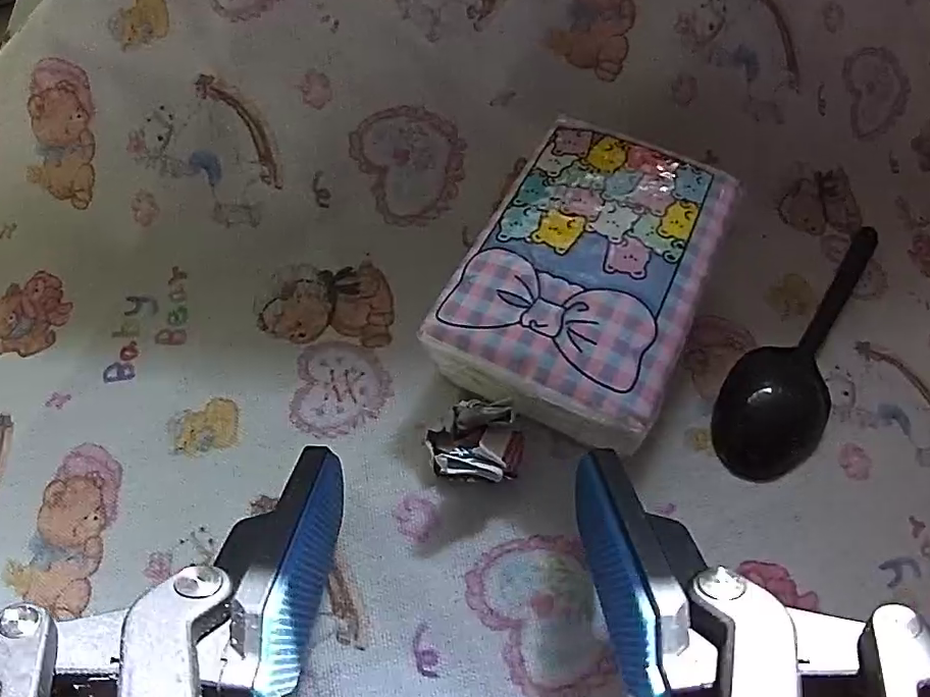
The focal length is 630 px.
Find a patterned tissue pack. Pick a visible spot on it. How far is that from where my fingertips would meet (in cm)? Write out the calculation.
Where the fingertips would meet: pixel (453, 464), depth ≈ 13.1 cm
Patterned tissue pack: pixel (569, 304), depth ≈ 12.8 cm
Forward = object depth − fingertip depth = 12.8 − 13.1 = -0.3 cm
Right of the fingertips ≈ 2.4 cm
Down from the fingertips ≈ -3.4 cm
Straight-line distance = √(forward² + right² + down²) = √((-0.3)² + 2.4² + (-3.4)²) = 4.2 cm
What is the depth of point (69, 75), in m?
0.155
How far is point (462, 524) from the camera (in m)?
0.128
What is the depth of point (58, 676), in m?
0.056
